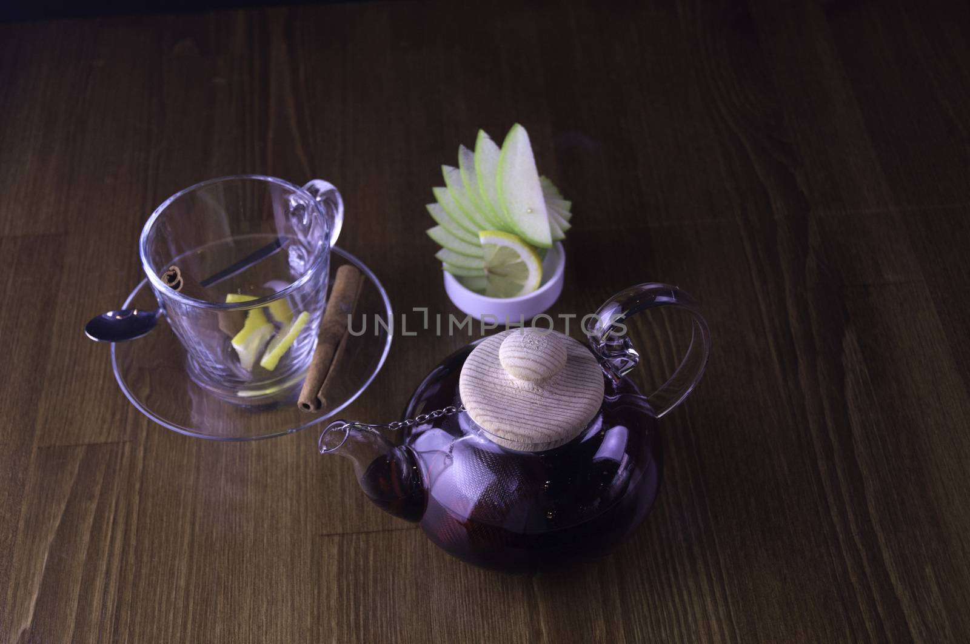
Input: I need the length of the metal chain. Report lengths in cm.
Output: Approx. 7.0 cm.
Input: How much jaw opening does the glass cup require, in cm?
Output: Approx. 9.9 cm.
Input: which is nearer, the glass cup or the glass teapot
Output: The glass teapot.
